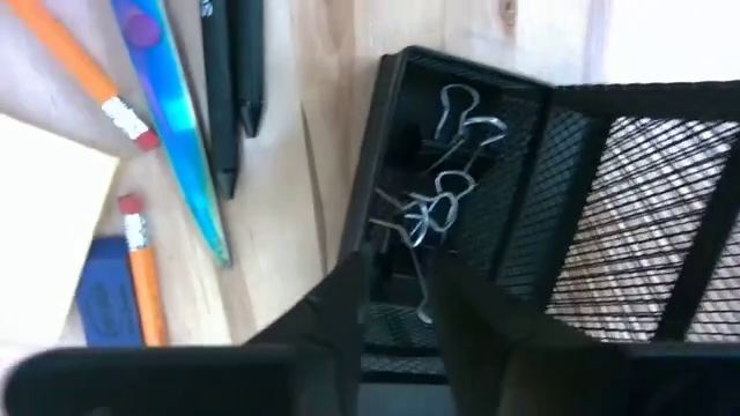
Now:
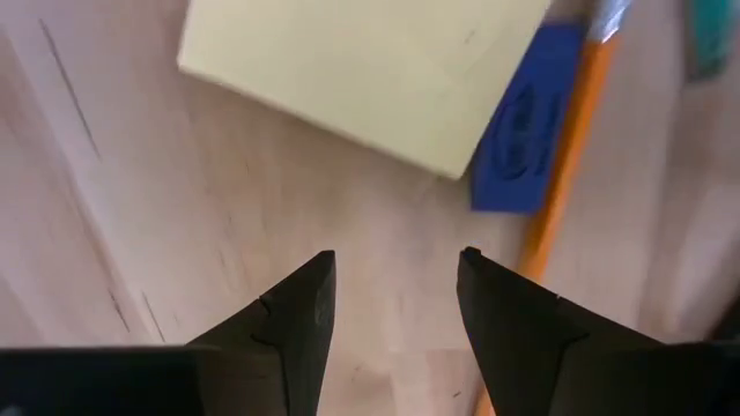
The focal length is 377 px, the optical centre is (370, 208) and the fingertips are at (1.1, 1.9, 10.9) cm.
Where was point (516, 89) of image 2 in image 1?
[92, 285]
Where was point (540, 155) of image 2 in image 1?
[126, 321]
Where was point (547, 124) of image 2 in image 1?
[123, 301]
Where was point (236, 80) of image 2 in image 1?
out of view
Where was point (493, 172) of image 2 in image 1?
[97, 334]
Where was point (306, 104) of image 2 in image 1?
out of view
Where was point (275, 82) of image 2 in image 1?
out of view
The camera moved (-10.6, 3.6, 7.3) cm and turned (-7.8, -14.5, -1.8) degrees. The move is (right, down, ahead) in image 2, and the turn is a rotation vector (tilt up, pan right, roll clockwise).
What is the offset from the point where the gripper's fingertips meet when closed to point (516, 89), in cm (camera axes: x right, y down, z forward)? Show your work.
Match in image 1: (92, 285)
Lens distortion: small
With the camera's turn undone = (92, 285) rotated by (7.8, 14.5, 1.8) degrees = (220, 220)
Parallax in x = 220 - 516 = -296 px
Pixels from centre = 220 - 370 = -150 px
Depth = (focal length * move right - pixels from centre * move ahead) / parallax = (377 * (-10.6) - (-150) * 7.3) / (-296) = (-3996.2 - (-1095)) / (-296) = -2901.2 / (-296) = 9.8 cm
Right of the camera = (x - centre x) * depth / focal length = (516 - 370) * 9.8 / 377 = 3.8 cm
Down from the camera = (y - centre y) * depth / focal length = (89 - 208) * 9.8 / 377 = -3.1 cm
Offset = (right, down, depth) - fingertips = (3.8, -3.1, 9.8) - (1.1, 1.9, 10.9) = (2.7, -5.0, -1.1) cm
Between the fingers? no
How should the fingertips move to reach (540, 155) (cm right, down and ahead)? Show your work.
Match in image 1: (126, 321)
Lens distortion: small
With the camera's turn undone = (126, 321) rotated by (7.8, 14.5, 1.8) degrees = (247, 252)
Parallax in x = 247 - 540 = -293 px
Pixels from centre = 247 - 370 = -123 px
Depth = (focal length * move right - pixels from centre * move ahead) / parallax = (377 * (-10.6) - (-123) * 7.3) / (-293) = (-3996.2 - (-897.9)) / (-293) = -3098.3 / (-293) = 10.6 cm
Right of the camera = (x - centre x) * depth / focal length = (540 - 370) * 10.6 / 377 = 4.8 cm
Down from the camera = (y - centre y) * depth / focal length = (155 - 208) * 10.6 / 377 = -1.5 cm
Offset = (right, down, depth) - fingertips = (4.8, -1.5, 10.6) - (1.1, 1.9, 10.9) = (3.7, -3.4, -0.3) cm
Between the fingers? no
